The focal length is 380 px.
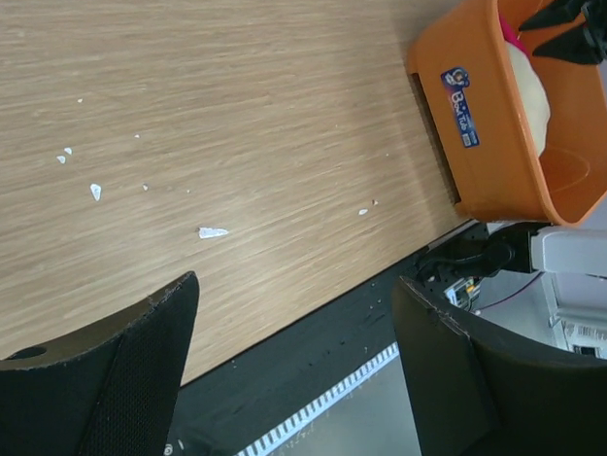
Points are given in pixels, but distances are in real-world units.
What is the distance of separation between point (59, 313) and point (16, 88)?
211 millimetres

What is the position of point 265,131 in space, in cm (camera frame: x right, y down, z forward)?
(-4.8, -12.1, 48.2)

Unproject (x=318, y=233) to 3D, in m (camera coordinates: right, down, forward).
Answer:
(0.020, 0.008, 0.517)

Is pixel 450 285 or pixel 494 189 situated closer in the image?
pixel 494 189

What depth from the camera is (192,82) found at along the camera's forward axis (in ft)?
1.427

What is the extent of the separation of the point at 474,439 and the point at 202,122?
1.393ft

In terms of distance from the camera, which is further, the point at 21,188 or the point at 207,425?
the point at 207,425

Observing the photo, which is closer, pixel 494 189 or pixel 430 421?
pixel 430 421

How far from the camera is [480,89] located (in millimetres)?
526

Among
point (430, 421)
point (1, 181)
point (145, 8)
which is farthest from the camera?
point (145, 8)

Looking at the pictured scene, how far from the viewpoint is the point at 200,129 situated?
1.436ft

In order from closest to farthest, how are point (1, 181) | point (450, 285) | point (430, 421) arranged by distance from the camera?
point (430, 421), point (1, 181), point (450, 285)

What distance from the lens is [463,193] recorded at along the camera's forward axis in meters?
0.637

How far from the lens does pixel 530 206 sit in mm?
547

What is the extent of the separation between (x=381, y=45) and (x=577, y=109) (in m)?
0.403

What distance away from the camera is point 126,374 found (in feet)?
0.273

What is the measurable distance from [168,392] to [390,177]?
531 mm

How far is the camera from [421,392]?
0.112 meters

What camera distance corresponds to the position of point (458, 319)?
0.307 feet

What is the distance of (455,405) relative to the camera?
0.087 m

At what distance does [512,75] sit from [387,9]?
238 mm

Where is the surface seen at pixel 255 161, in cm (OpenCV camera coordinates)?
(-5.9, -8.2, 47.3)

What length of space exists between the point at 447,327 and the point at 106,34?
442 mm
